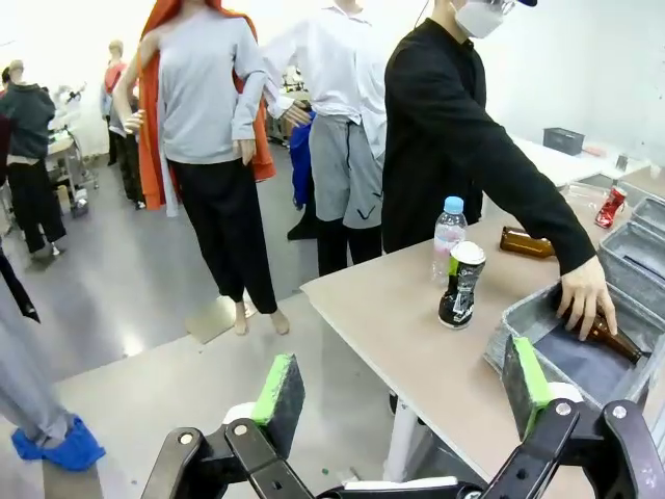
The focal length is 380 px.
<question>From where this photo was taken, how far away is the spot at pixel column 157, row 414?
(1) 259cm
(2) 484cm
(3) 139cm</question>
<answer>3</answer>
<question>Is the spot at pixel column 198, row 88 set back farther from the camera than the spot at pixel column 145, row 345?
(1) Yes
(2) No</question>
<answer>2</answer>
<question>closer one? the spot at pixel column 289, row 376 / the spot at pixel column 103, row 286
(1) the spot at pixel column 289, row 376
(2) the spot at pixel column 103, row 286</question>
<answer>1</answer>
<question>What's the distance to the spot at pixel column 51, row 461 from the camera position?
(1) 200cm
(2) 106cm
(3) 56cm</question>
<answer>2</answer>
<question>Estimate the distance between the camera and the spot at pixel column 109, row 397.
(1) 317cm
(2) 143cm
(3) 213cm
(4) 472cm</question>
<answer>2</answer>
